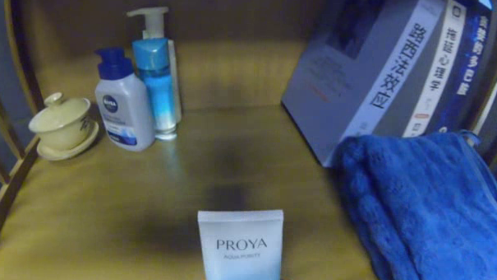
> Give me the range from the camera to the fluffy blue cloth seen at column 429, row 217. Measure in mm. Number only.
154
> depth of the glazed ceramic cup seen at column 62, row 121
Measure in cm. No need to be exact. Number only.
25
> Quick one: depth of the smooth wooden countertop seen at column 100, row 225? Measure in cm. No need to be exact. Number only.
21
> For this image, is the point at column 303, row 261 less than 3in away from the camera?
No
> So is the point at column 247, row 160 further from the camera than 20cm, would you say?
Yes
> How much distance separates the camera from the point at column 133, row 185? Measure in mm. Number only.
253
